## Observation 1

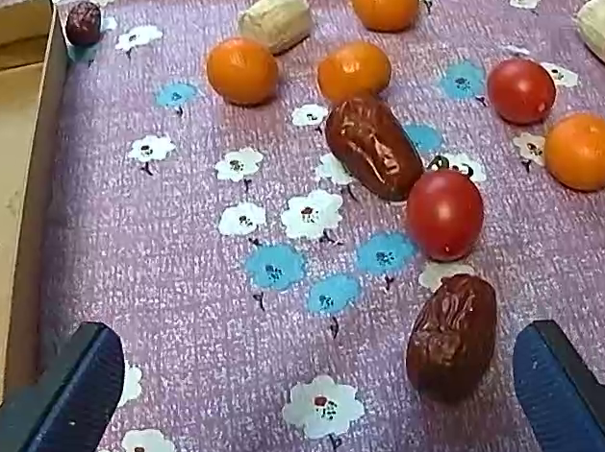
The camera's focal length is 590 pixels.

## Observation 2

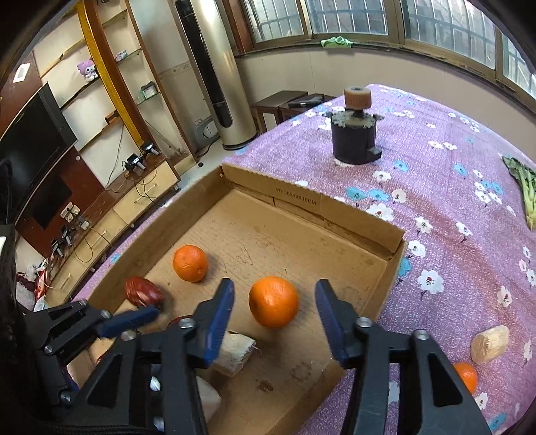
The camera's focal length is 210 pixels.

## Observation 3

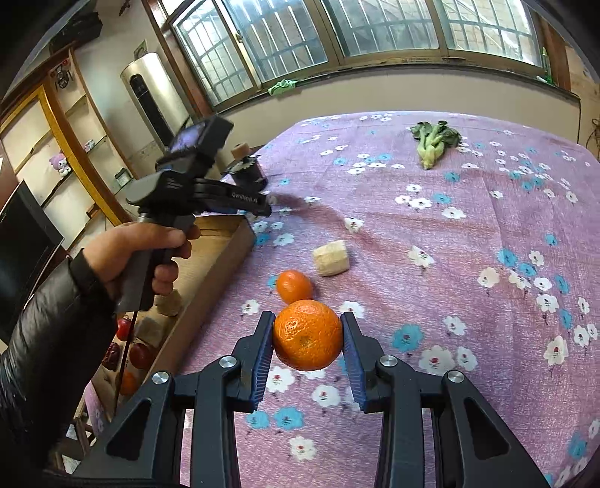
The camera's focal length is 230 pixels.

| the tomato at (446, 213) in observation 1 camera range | 20.4 cm. |
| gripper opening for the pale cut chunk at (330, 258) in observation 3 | 3.2 cm. |
